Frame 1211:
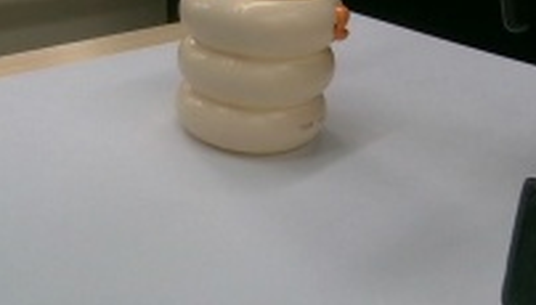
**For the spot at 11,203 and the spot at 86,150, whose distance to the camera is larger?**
the spot at 86,150

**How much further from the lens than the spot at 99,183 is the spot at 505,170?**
approx. 7.4 cm

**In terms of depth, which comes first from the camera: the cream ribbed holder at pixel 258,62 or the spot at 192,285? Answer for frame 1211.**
the spot at 192,285

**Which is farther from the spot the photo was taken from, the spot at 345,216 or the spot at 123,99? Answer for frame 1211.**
the spot at 123,99

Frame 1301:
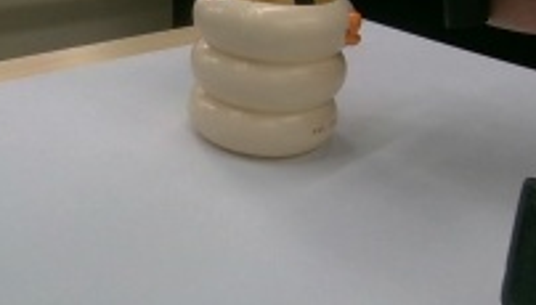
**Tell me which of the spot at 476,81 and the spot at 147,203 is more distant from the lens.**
the spot at 476,81

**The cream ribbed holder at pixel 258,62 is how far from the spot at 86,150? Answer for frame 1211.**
approx. 12.2 cm

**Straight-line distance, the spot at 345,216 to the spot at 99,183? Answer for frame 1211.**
approx. 14.0 cm

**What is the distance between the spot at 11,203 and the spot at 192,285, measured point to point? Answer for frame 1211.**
approx. 11.5 cm

